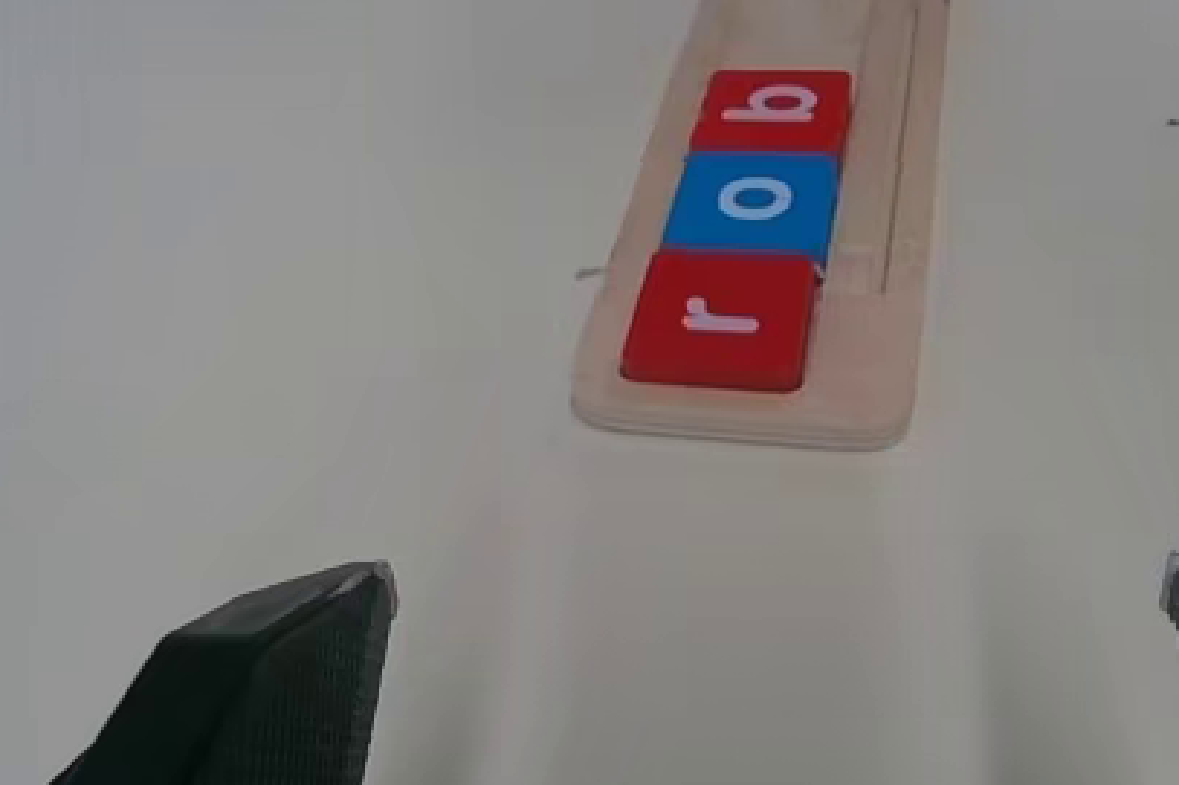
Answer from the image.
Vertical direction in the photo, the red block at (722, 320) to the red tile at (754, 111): up.
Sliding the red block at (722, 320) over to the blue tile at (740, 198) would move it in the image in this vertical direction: up.
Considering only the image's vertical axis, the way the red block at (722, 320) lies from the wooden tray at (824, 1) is down.
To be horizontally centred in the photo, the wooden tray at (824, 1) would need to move left.
